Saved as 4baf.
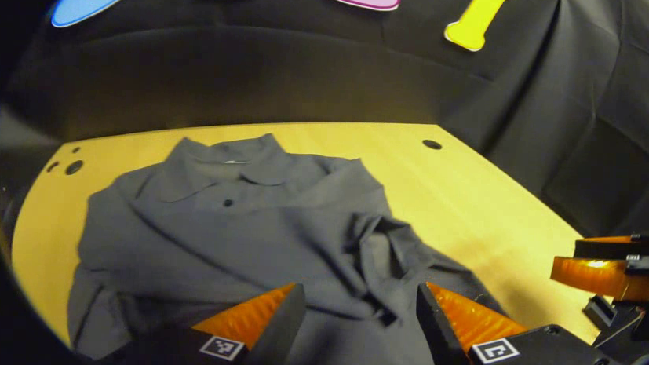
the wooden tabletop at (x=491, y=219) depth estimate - 36.3 cm
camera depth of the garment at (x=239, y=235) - 26.1 cm
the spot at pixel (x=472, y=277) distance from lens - 23.5 cm
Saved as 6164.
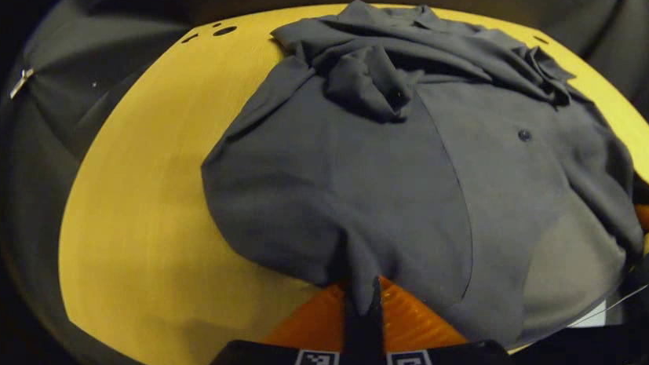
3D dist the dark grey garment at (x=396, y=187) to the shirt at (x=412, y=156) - 3.6 cm
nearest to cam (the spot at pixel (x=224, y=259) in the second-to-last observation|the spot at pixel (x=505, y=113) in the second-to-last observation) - the spot at pixel (x=224, y=259) in the second-to-last observation
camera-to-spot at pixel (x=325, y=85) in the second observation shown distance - 24.1 cm
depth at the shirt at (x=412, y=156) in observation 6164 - 18.4 cm
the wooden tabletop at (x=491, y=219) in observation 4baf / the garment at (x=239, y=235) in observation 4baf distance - 39.4 cm
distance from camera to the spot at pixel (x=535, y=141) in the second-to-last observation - 46.8 cm
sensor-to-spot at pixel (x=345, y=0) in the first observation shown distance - 32.6 cm
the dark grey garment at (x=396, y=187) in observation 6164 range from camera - 16.9 cm
